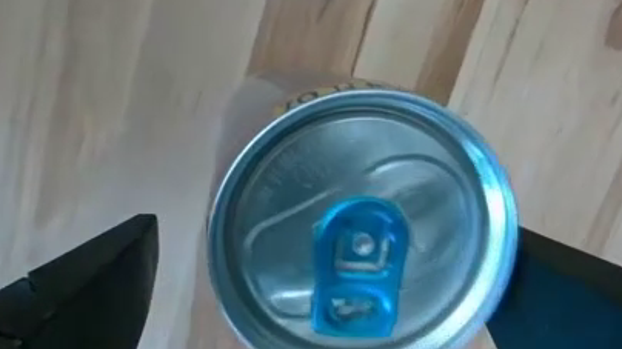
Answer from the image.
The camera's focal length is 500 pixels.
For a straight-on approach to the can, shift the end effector 0 centimeters right and 2 centimeters up.
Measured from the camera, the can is 8 centimeters away.
